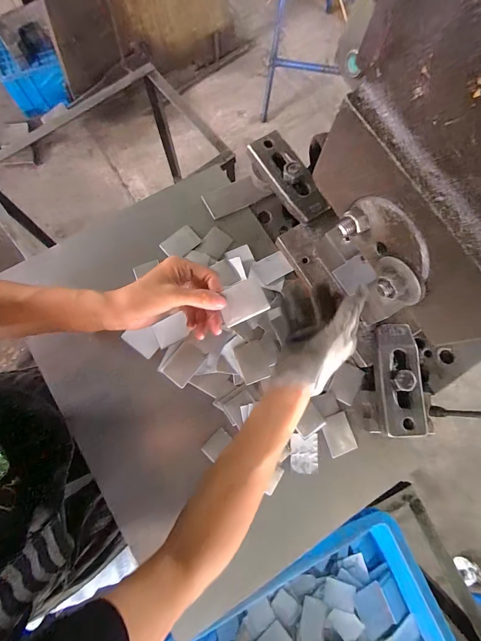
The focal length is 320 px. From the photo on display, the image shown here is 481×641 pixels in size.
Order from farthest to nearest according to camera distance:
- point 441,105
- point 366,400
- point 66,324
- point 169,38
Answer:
point 169,38 → point 366,400 → point 66,324 → point 441,105

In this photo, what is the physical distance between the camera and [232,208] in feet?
1.525

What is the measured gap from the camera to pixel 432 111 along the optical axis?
0.159m

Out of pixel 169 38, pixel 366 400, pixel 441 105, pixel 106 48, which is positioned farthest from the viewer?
pixel 169 38

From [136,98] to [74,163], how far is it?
363 millimetres

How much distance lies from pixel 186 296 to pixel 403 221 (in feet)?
0.621

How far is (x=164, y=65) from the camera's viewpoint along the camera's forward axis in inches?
54.71

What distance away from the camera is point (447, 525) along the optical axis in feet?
3.521

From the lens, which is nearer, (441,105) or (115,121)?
(441,105)

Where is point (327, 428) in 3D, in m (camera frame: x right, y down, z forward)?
(0.109, 0.136, 0.405)

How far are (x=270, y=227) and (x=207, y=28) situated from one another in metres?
1.450

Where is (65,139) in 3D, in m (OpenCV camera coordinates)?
(-0.722, -0.751, 1.333)

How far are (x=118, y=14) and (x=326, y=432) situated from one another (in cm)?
154.0

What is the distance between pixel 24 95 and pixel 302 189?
4.869 ft

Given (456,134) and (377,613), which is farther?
(377,613)

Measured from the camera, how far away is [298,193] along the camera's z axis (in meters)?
0.427

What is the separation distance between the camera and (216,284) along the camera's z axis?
32.5 centimetres

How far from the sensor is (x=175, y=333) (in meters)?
0.414

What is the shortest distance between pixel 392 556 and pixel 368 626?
0.334 feet

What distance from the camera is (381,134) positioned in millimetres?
187

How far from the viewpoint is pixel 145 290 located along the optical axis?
0.304 metres

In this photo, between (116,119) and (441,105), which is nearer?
(441,105)

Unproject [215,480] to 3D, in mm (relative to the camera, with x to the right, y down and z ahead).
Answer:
(-23, 152, 304)
